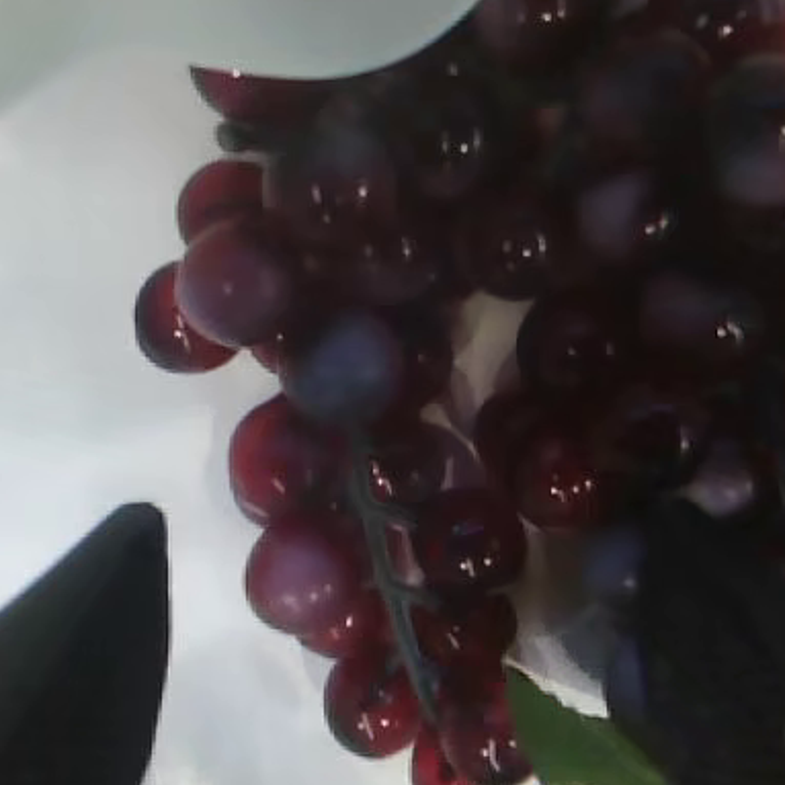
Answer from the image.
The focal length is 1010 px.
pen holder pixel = not in view
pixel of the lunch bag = not visible
